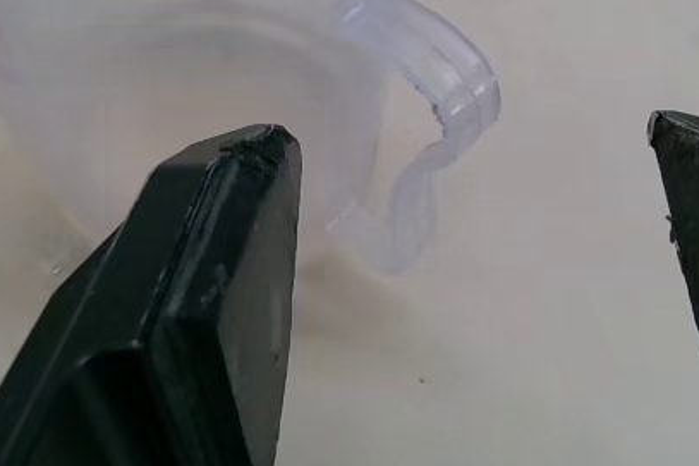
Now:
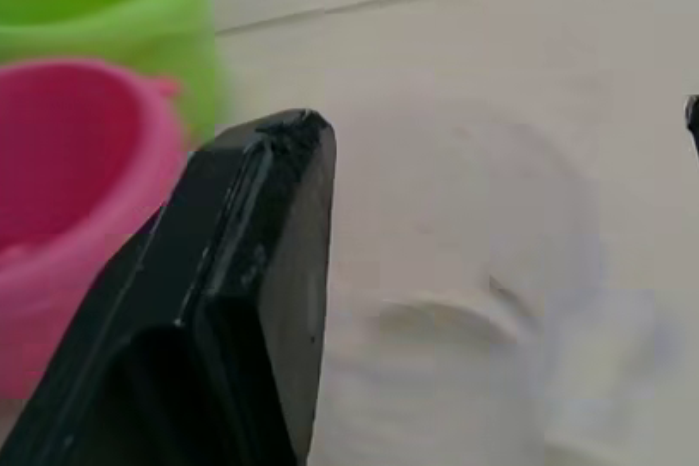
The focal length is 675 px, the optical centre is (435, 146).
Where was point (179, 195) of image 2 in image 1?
on the gripper
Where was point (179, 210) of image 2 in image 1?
on the gripper
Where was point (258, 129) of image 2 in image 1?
on the gripper
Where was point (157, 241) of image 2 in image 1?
on the gripper
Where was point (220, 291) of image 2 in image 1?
on the gripper
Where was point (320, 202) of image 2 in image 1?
on the gripper
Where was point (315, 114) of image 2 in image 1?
on the gripper
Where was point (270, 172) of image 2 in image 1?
on the gripper
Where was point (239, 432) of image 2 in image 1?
on the gripper
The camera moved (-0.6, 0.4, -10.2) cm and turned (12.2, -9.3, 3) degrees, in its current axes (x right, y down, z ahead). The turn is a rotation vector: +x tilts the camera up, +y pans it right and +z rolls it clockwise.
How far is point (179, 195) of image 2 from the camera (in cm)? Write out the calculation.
Match in image 1: it moves with the camera, so can't triangulate
Depth by eye ≈ 6.7 cm
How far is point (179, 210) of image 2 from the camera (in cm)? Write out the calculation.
Match in image 1: it moves with the camera, so can't triangulate
Depth by eye ≈ 6.5 cm
